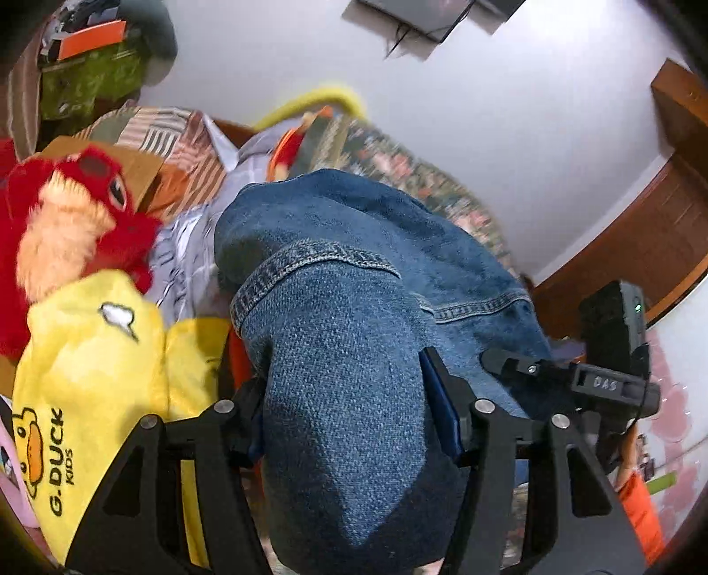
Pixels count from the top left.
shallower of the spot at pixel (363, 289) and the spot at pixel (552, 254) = the spot at pixel (363, 289)
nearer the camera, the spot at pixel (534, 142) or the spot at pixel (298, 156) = the spot at pixel (298, 156)
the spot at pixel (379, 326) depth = 11.5 cm
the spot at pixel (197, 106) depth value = 95.0 cm
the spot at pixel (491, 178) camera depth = 135.2 cm
